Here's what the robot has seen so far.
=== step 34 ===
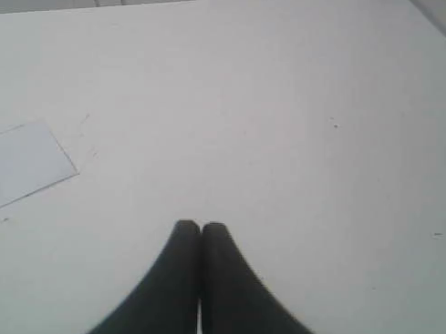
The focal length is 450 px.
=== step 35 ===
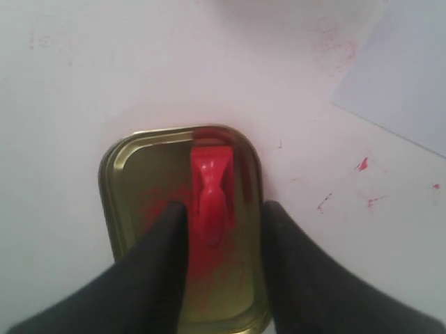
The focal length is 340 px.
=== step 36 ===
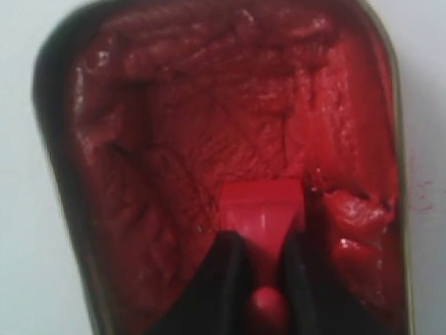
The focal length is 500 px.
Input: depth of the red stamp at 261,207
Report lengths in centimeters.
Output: 11.2 cm
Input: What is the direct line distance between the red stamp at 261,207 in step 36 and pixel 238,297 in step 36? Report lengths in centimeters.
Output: 2.5 cm
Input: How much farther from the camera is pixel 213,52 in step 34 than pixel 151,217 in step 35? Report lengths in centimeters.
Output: 36.2 cm
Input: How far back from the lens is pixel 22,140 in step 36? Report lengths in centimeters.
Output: 12.8 cm
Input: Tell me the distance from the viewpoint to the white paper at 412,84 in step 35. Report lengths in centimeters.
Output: 18.7 cm
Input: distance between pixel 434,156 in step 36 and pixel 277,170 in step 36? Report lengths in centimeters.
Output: 3.8 cm
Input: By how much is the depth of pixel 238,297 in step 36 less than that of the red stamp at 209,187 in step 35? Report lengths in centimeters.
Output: 6.3 cm
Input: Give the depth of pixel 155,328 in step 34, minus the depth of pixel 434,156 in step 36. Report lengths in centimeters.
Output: -4.6 cm
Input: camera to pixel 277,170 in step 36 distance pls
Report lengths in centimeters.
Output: 12.1 cm
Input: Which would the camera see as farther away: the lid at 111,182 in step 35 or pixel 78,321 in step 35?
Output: the lid at 111,182 in step 35
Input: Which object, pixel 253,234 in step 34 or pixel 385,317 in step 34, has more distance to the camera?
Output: pixel 253,234 in step 34
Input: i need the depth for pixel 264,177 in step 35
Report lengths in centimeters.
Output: 19.7 cm
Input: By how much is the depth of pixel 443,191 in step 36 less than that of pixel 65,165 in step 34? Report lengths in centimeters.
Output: 28.7 cm
